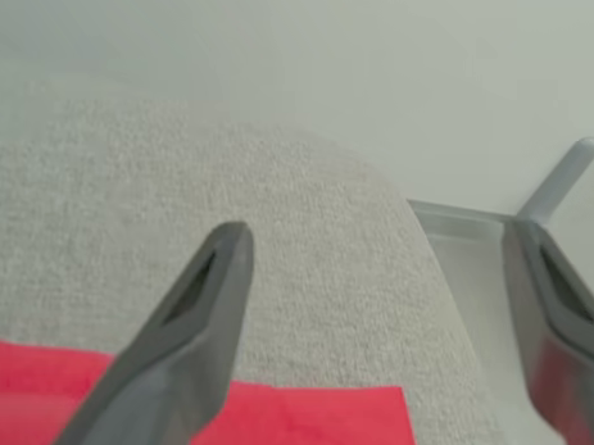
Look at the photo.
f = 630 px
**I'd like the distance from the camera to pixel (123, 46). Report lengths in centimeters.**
61.9

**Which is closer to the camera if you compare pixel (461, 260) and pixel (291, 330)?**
pixel (291, 330)

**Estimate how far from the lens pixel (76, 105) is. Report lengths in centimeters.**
32.2

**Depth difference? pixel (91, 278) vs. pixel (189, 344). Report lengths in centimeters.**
16.0

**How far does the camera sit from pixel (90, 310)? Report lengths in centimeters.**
23.6

